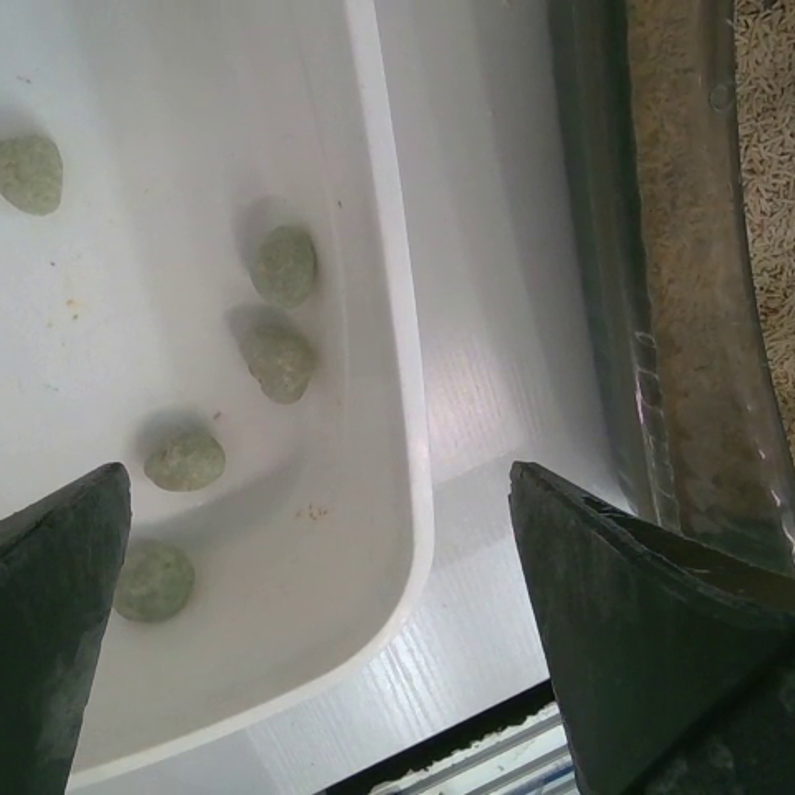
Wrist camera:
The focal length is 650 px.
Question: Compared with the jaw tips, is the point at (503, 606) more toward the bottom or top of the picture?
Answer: Bottom

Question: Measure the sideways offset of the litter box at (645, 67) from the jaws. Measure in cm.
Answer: Right: 10 cm

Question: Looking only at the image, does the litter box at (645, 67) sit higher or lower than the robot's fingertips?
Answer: Higher

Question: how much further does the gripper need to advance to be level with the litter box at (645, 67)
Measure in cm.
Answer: ~12 cm

